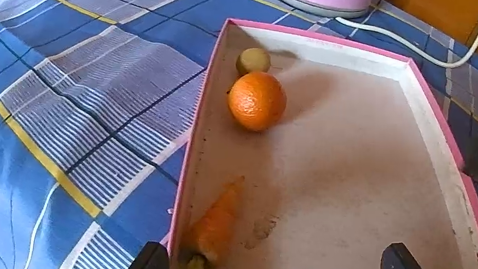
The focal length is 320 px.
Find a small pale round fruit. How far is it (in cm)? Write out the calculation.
Pixel: (252, 58)
Edge pixels: (236, 63), (270, 57)
Apparent size = √((270 - 236)² + (63 - 57)²) = 35 px
True size ≈ 2.7 cm
Distance = focal length × true size / apparent size = 320 × 2.7 / 35 = 24.7 cm
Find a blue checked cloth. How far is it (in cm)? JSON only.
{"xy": [63, 84], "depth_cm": 21.5}
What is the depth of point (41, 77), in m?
0.214
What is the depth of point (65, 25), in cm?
27.5
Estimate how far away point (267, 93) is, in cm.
19.6
